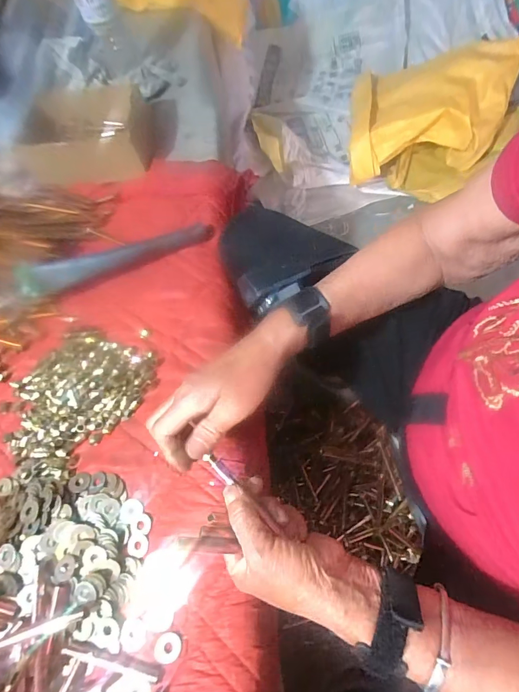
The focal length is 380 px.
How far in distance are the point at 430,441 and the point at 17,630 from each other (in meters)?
0.412

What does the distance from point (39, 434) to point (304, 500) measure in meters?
0.413

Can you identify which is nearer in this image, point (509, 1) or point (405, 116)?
point (405, 116)

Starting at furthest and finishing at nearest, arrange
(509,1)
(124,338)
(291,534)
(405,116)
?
(509,1) → (405,116) → (124,338) → (291,534)

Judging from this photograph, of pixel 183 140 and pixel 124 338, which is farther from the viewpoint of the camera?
pixel 183 140

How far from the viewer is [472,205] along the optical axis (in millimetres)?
300

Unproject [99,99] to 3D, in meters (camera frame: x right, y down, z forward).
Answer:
(-0.265, -0.412, 0.670)

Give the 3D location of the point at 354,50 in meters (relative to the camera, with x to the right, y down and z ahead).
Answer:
(0.315, -0.963, 1.244)

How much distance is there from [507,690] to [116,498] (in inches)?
14.07

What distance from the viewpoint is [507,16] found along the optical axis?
1.197 meters

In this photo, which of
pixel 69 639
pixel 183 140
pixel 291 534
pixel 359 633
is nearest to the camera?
pixel 359 633

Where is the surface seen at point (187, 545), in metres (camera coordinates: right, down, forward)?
(-0.068, 0.195, 0.372)

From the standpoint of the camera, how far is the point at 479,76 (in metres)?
0.920

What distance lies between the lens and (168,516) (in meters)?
0.388

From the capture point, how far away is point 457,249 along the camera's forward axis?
0.328 meters

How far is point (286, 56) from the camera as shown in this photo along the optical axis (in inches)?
53.36

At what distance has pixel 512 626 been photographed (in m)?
0.255

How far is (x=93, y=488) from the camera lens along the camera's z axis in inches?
16.19

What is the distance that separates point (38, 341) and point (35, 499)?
8.62 inches

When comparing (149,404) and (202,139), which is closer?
(149,404)

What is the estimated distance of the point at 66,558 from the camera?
1.236 feet

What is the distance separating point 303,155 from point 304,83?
518 millimetres

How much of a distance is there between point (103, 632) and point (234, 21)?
1501mm
